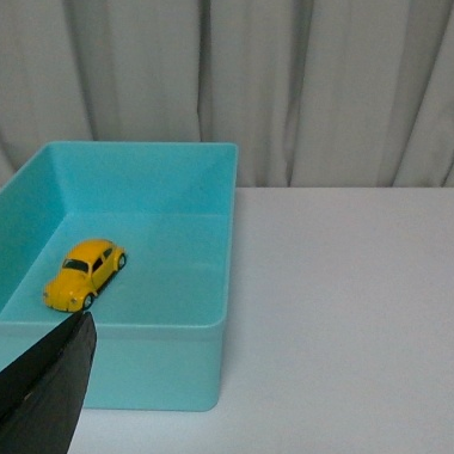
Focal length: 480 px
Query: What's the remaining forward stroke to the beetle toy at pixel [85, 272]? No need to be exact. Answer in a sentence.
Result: The axial distance from the jaws to the beetle toy at pixel [85, 272] is 29 centimeters.
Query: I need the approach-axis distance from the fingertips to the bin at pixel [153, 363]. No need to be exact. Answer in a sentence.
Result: In the pointing direction, the distance still to close between the jaws and the bin at pixel [153, 363] is 16 centimeters.
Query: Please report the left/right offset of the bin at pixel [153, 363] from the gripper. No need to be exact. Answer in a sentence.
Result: The side-to-side move that centers the gripper on the bin at pixel [153, 363] is 7 centimeters left.
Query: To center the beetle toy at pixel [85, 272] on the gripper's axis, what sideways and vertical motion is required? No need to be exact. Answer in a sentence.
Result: The alignment correction needed for the beetle toy at pixel [85, 272] in the gripper frame is 15 centimeters left and 21 centimeters down.
